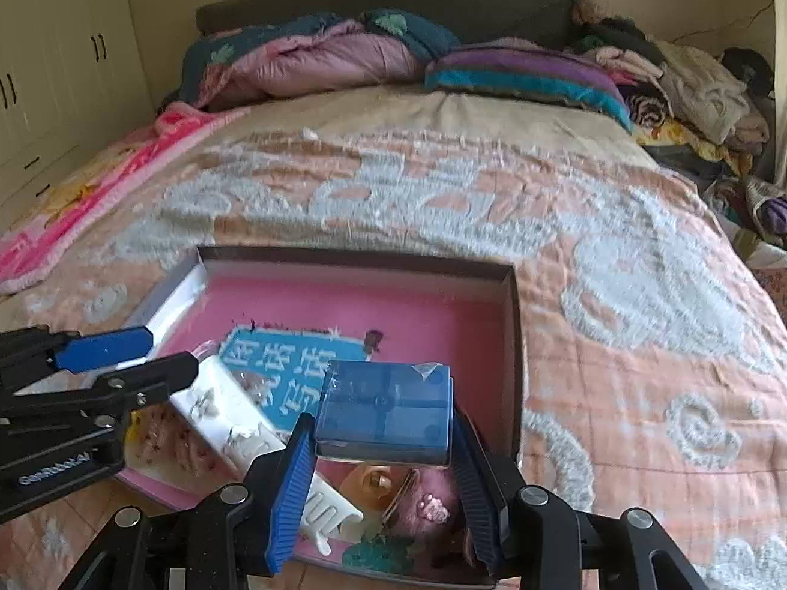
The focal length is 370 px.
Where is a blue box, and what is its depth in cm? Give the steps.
Location: (384, 413)
Endpoints: (317, 410), (453, 415)
Size in the image = sqrt((453 - 317)^2 + (415 - 410)^2) = 136 px
Real size ≈ 3.9 cm
Distance = focal length * real size / size in the image = 370 * 3.9 / 136 = 10.6 cm
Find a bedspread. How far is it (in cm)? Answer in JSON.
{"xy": [657, 359], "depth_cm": 23.7}
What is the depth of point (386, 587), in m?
0.16
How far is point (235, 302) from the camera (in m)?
0.32
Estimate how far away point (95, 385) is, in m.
0.11
